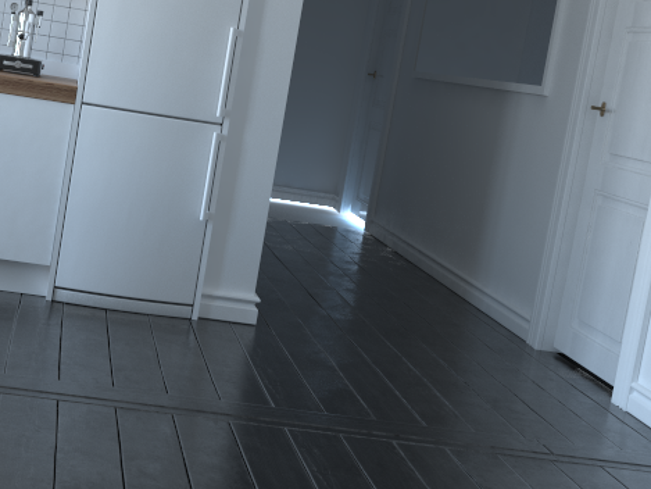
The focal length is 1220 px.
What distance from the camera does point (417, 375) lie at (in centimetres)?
479

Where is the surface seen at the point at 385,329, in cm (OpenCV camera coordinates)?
(26, 38, 555)

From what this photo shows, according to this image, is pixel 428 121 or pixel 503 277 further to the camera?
pixel 428 121

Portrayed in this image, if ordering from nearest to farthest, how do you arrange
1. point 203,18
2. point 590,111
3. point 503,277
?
point 203,18 < point 590,111 < point 503,277

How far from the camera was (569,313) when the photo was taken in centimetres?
561

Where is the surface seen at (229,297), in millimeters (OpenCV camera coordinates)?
(-402, 222, 5116)

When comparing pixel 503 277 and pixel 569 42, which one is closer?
pixel 569 42

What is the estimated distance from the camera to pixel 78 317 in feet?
15.5

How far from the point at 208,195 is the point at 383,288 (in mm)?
1919

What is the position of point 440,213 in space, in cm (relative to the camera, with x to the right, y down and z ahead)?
(68, -19, 740)

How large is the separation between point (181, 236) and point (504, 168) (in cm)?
217

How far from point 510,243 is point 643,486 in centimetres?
248

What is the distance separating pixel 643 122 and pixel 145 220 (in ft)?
6.85

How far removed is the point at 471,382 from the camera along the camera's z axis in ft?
15.9

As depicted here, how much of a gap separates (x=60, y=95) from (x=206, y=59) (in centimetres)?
60

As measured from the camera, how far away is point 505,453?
156 inches

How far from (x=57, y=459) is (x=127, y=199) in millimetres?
1885

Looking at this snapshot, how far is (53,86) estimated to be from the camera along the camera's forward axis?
478cm

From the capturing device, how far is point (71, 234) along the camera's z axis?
4.89 meters

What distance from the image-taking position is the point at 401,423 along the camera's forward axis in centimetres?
410

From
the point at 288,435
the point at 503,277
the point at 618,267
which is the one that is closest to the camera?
the point at 288,435

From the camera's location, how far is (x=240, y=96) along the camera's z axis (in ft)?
16.4

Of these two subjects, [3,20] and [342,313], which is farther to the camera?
[342,313]
